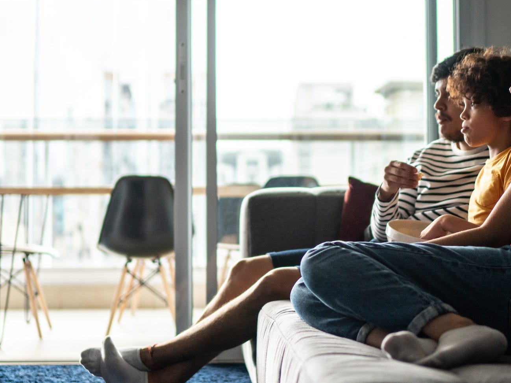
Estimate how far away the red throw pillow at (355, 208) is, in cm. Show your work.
Edge pixels: (361, 180), (350, 241)
True size ~ 22.6 cm
Size in pixels = sqrt((361 - 350)**2 + (241 - 180)**2) = 62 px
Focal length ~ 650 px
Depth = focal length * true size / size in pixels = 650 * 22.6 / 62 = 236.9 cm
